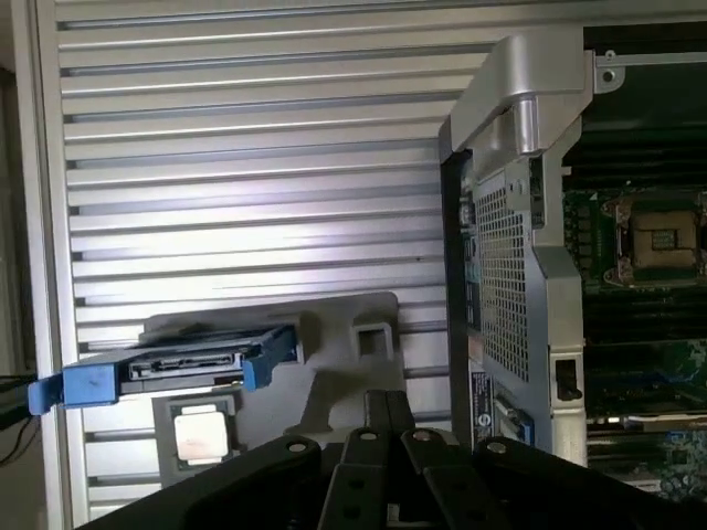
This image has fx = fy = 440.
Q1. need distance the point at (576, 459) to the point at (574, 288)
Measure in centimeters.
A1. 8.3 centimeters

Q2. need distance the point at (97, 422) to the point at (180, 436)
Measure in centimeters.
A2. 8.5 centimeters

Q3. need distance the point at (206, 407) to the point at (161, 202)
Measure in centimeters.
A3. 17.9 centimeters

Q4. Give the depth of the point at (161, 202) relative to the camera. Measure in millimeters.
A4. 376 millimeters

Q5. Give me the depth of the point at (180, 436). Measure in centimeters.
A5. 35.6 centimeters

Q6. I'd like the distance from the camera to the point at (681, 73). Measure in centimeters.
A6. 22.2 centimeters

